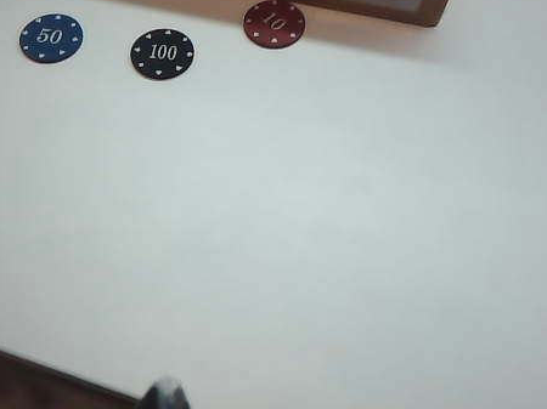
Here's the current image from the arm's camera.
To bring the blue chip @ (x=52, y=37) to the middle of the view, should the image content be dragged left or right?
Right
To keep a napkin apart from the blue chip @ (x=52, y=37), which side of the photo, right or left, should it be placed on?
Right
